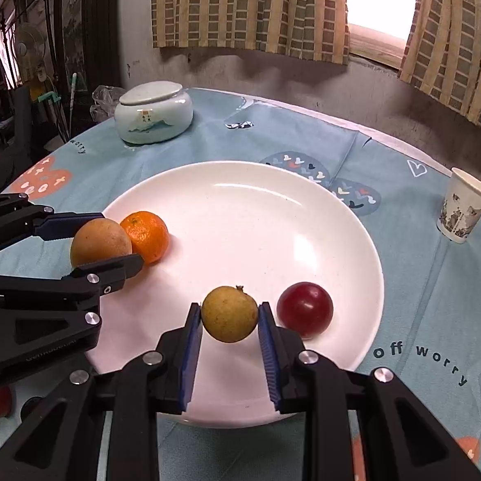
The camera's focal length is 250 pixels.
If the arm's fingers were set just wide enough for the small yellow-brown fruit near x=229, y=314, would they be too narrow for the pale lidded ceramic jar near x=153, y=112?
yes
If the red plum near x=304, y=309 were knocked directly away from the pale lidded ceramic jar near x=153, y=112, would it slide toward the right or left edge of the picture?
right
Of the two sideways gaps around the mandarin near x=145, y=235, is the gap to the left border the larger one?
no
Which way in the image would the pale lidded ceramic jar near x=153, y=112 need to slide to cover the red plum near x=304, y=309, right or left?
right
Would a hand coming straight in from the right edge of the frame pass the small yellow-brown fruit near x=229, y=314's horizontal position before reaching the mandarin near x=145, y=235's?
yes
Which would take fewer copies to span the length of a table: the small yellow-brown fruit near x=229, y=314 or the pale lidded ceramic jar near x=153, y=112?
the pale lidded ceramic jar
